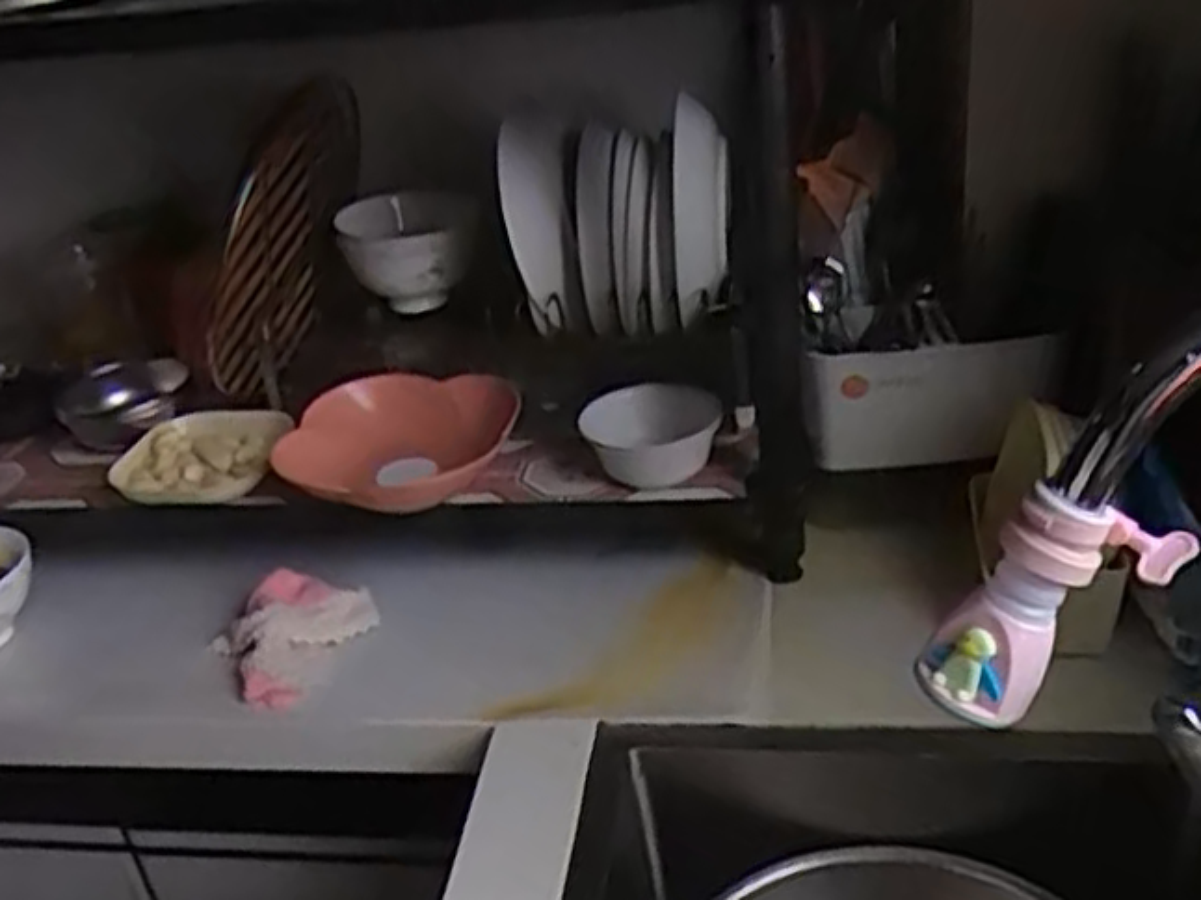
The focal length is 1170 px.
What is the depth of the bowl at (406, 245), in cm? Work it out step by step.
Edge pixels: (333, 223), (479, 223)
Real size ≈ 14.1 cm
Apparent size = 479 − 333 = 146 px
Distance = focal length × real size ÷ apparent size = 1170 × 14.1 ÷ 146 = 113.0 cm
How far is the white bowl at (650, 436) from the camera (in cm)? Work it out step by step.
Edge pixels: (577, 424), (721, 424)
Real size ≈ 11.3 cm
Apparent size = 721 − 577 = 144 px
Distance = focal length × real size ÷ apparent size = 1170 × 11.3 ÷ 144 = 91.8 cm
